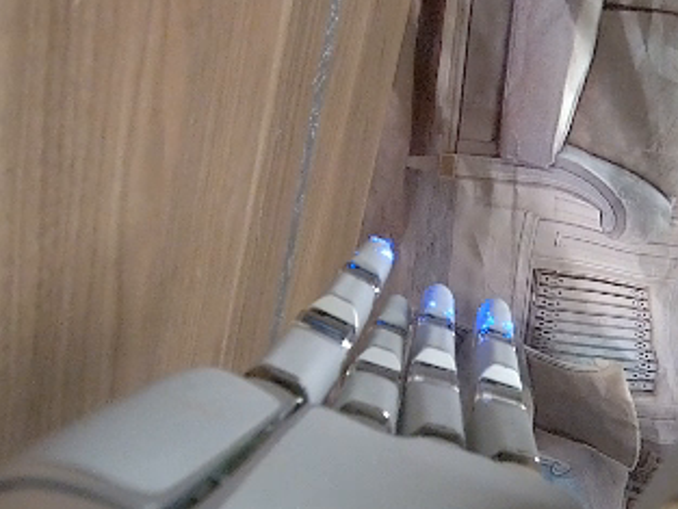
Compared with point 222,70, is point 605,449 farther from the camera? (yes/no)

Yes.

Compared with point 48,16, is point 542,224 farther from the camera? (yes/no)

Yes.

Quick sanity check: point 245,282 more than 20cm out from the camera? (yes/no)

Yes.

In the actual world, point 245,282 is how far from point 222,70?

13.2cm.

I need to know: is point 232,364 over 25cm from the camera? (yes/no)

Yes.

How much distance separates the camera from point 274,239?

38.9cm.

